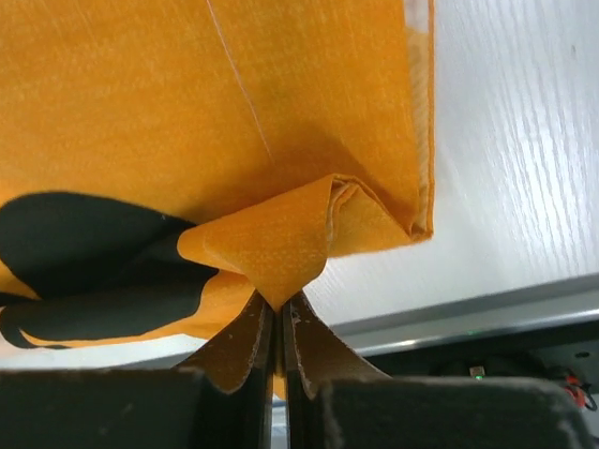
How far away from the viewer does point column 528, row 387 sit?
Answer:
about 0.033 m
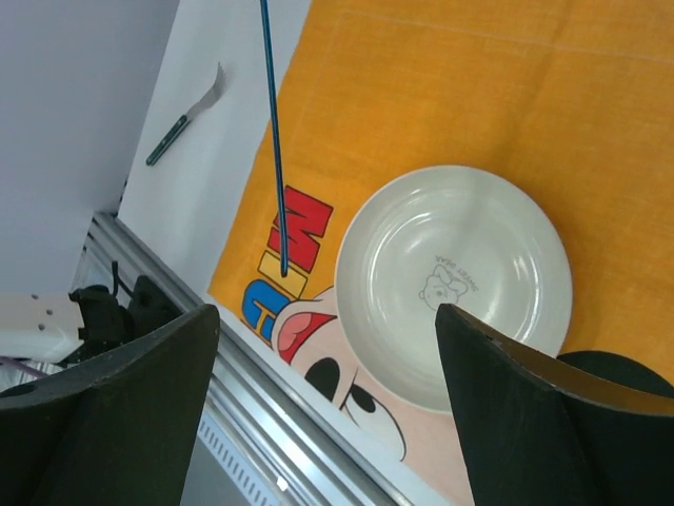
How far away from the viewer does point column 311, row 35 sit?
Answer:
about 0.453 m
